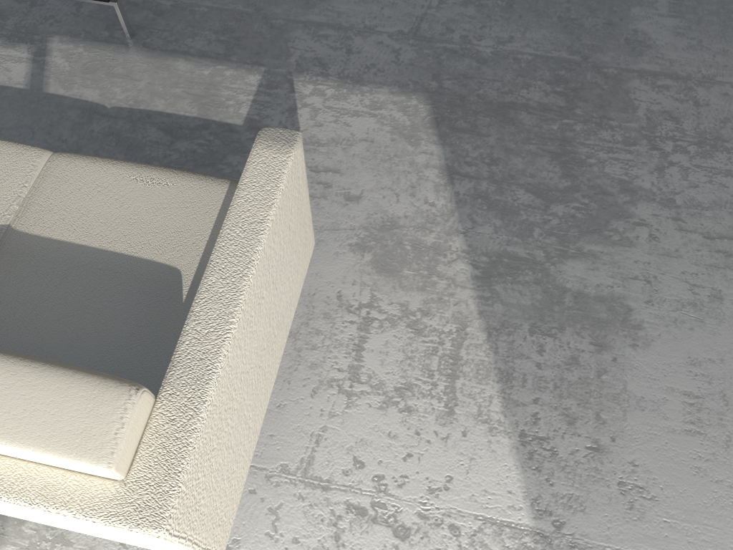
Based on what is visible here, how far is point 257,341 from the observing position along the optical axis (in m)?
1.25

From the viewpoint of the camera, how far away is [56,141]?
6.72 feet

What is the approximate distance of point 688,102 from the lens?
84.4 inches

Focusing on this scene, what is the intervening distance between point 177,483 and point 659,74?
207 centimetres

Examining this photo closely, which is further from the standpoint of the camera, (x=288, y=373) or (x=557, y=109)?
(x=557, y=109)

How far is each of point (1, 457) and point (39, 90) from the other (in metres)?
1.59

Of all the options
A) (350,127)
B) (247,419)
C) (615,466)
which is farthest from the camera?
(350,127)

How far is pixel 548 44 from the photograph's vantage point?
2276 millimetres

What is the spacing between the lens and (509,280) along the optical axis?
1.81m

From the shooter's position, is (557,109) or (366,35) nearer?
(557,109)

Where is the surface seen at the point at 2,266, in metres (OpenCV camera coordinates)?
(-0.80, -0.02, 1.39)

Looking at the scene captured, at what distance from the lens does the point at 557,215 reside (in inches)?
75.3

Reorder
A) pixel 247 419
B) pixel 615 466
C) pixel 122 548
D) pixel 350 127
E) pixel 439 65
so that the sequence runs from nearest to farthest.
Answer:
pixel 247 419 < pixel 122 548 < pixel 615 466 < pixel 350 127 < pixel 439 65

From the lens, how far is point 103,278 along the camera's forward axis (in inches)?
53.8

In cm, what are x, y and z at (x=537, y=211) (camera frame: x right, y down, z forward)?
(52, -19, 192)

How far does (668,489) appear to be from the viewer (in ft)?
5.01

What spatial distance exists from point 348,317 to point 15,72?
149 centimetres

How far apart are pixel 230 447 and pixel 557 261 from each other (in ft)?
3.58

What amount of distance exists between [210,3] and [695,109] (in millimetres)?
1766

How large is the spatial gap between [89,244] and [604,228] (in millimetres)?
1412

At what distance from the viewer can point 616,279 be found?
1.81m

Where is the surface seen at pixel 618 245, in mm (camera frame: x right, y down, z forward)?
(739, -87, 1865)

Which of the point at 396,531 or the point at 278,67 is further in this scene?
the point at 278,67
